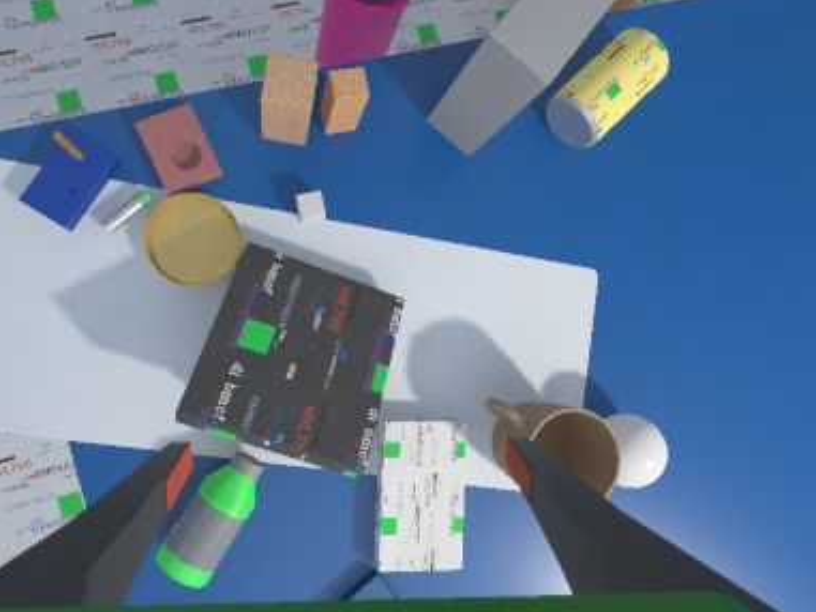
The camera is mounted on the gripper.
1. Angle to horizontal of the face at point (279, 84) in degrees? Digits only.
0
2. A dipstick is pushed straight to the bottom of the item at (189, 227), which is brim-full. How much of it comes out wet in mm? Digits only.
15
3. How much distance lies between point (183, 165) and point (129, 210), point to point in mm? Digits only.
66
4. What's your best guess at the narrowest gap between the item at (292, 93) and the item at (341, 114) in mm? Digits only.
10
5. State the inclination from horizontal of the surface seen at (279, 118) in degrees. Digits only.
90
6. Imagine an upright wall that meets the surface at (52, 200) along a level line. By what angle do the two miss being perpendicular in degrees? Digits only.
0
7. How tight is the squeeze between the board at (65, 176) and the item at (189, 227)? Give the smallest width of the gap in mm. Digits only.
54
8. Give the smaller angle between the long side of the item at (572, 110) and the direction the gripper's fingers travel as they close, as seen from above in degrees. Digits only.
43
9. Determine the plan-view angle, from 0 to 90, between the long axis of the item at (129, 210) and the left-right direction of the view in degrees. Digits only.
42
